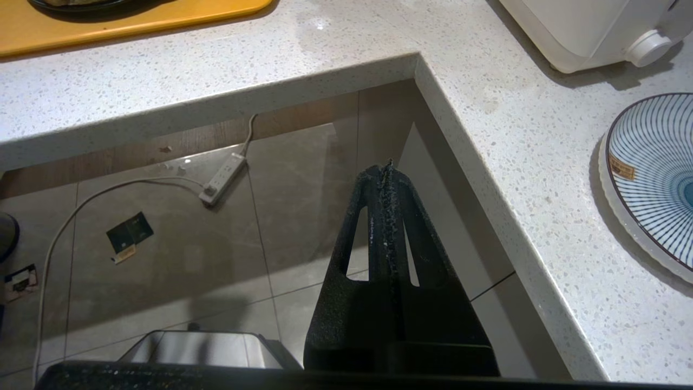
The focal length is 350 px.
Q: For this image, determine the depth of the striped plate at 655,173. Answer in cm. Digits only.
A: 25.2
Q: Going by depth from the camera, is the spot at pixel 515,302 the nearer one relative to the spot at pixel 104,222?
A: yes
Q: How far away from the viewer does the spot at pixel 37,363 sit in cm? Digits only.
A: 93.2
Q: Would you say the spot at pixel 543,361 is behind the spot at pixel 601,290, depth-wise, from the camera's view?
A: yes
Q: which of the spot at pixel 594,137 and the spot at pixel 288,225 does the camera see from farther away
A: spot at pixel 288,225
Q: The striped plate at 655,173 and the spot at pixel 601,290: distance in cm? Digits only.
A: 10.3
